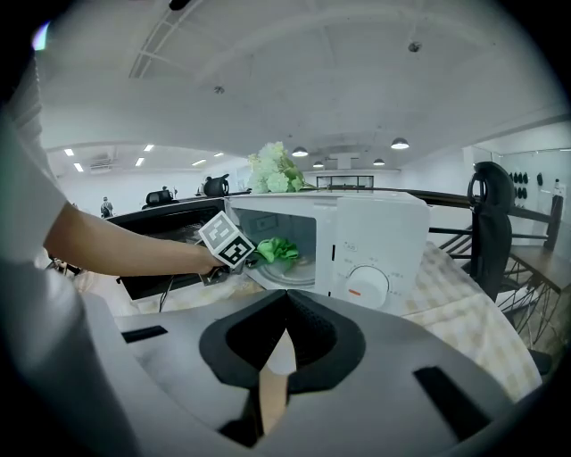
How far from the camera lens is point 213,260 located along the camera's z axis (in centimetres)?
25.3

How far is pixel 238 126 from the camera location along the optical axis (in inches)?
132.30

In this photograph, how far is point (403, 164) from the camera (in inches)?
211.48

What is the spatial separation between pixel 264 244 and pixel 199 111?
12.729ft

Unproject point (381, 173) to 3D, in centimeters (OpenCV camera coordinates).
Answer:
(536.8, -288.2, 645.2)

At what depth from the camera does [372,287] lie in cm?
11.2

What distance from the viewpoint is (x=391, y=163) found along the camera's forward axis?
574.1 centimetres

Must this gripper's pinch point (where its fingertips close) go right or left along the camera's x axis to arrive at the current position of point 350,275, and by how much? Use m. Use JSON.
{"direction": "right", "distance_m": 0.077}

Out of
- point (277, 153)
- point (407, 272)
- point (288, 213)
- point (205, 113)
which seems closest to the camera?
point (407, 272)

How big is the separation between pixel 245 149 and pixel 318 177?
17.002 ft

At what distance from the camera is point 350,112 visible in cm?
331.8

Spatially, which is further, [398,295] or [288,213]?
[288,213]

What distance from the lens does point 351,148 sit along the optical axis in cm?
585.9

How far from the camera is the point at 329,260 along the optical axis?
0.187 metres

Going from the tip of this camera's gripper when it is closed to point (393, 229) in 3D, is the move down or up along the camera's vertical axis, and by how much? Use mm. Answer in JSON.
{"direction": "up", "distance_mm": 48}

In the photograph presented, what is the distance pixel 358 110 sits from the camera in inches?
124.17

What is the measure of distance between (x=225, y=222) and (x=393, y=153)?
26.103 ft

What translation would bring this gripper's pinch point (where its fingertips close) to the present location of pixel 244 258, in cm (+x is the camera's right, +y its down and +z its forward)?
(-8.4, 1.9, 16.7)

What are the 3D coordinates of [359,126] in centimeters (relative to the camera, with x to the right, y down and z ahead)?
(270.6, -367.3, 401.9)

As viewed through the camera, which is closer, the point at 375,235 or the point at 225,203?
the point at 375,235

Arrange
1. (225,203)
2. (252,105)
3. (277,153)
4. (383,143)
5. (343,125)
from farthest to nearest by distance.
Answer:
(383,143) → (343,125) → (252,105) → (225,203) → (277,153)

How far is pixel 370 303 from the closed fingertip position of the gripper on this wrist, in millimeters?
98

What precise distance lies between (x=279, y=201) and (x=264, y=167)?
0.103 meters

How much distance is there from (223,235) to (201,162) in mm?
8802

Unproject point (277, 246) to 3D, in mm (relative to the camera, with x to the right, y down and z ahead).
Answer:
(-28, 70, 416)

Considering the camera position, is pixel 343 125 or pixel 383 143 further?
pixel 383 143

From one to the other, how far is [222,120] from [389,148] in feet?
23.092
